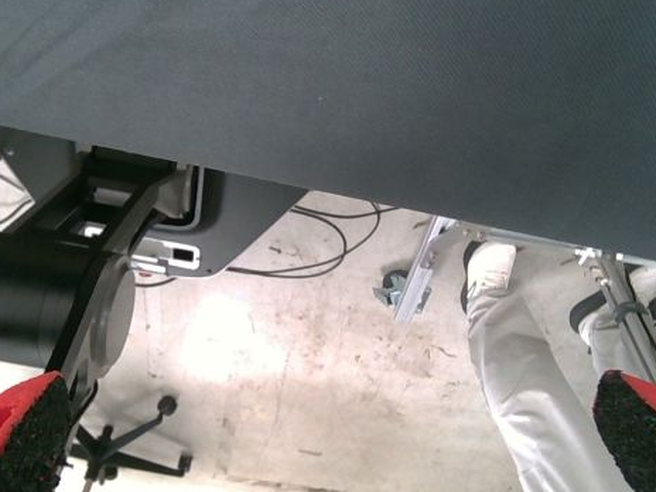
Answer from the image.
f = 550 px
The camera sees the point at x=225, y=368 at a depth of 1612 mm.
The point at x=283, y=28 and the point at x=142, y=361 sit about 1588 mm from each other.
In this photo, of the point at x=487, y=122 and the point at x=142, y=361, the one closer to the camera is the point at x=487, y=122.
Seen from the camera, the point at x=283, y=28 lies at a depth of 170 mm.
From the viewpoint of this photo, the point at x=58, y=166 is 816 mm away.
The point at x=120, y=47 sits 174 mm from the camera.
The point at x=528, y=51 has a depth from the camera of 174 mm.
